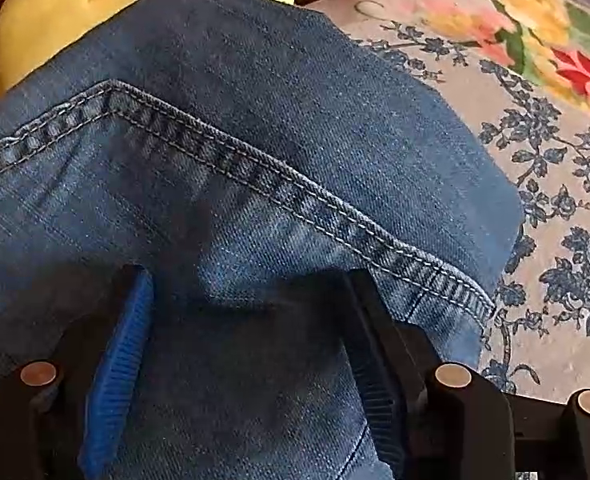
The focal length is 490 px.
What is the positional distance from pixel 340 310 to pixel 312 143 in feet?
0.133

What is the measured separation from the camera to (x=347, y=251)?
0.120 meters

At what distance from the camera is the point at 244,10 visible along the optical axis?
13.3 centimetres

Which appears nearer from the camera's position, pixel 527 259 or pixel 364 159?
pixel 364 159

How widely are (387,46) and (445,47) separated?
0.040 m

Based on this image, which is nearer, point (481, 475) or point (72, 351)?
point (481, 475)

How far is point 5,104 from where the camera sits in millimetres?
127

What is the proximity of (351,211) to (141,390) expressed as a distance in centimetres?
6.4

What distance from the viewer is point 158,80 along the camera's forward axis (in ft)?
0.413

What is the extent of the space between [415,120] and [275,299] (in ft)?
0.201

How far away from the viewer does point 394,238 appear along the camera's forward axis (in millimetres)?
122

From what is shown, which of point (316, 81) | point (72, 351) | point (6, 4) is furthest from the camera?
point (6, 4)

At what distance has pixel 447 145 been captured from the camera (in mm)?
135

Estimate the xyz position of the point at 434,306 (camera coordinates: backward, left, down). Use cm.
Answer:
(-12.2, -3.5, 1.7)

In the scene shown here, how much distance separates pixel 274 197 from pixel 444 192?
0.047m

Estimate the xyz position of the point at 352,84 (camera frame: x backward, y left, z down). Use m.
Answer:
(-0.127, -0.016, -0.041)

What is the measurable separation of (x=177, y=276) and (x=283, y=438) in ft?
0.150

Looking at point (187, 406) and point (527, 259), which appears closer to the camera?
point (187, 406)

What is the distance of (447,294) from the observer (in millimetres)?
124

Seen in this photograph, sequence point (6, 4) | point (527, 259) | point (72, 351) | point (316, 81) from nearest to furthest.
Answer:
point (72, 351)
point (316, 81)
point (527, 259)
point (6, 4)

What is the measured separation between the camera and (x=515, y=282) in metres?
0.191

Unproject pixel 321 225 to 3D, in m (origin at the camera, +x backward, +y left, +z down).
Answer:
(-0.119, -0.006, -0.003)

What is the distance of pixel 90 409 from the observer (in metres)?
0.073
